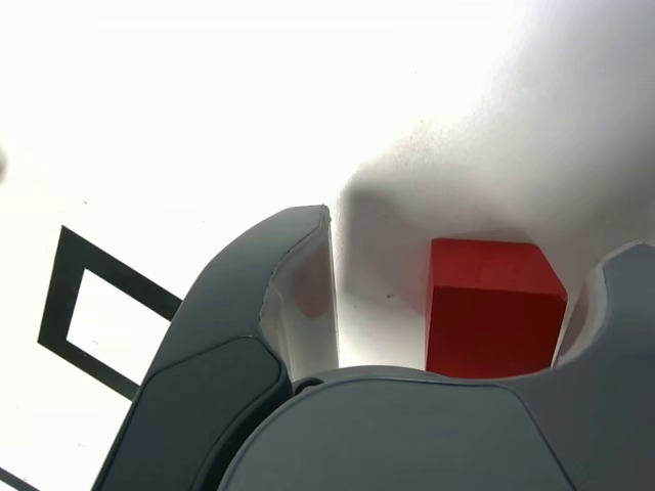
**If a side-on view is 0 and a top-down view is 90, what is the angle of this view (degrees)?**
Approximately 63 deg.

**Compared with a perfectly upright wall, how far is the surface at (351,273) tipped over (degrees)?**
Approximately 90 deg.

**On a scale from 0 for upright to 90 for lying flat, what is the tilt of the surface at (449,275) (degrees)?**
Approximately 1 deg.

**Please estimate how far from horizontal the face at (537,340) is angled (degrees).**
Approximately 1 deg.

